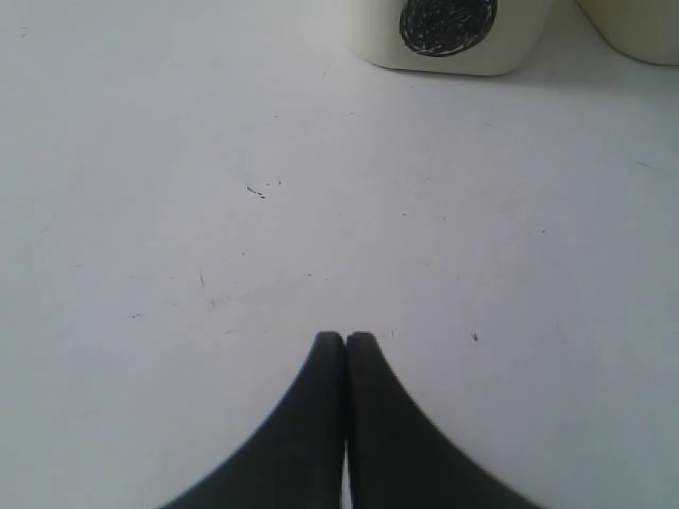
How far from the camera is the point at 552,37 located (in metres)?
0.450

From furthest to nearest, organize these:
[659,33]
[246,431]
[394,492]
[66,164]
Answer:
[659,33] > [66,164] > [246,431] > [394,492]

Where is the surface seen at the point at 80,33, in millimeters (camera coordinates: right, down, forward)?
(-182, -140, 373)

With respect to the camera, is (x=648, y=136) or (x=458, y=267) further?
(x=648, y=136)

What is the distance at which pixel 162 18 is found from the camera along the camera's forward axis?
40.2cm

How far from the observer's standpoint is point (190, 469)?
0.179m

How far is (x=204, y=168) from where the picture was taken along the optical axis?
287 millimetres

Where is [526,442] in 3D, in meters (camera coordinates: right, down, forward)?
(0.071, 0.079, 0.197)

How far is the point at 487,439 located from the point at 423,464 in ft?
0.470

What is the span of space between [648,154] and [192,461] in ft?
1.058

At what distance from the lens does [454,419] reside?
20.0 centimetres

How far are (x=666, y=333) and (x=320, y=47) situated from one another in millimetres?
293

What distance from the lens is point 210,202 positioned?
0.268 meters

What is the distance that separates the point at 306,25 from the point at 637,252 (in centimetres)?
29.1

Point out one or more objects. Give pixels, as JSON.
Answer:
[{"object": "circle bin", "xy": [456, 32]}]

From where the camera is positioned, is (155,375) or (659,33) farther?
(659,33)

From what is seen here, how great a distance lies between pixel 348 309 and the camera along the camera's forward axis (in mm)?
231

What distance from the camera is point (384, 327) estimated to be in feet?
0.742
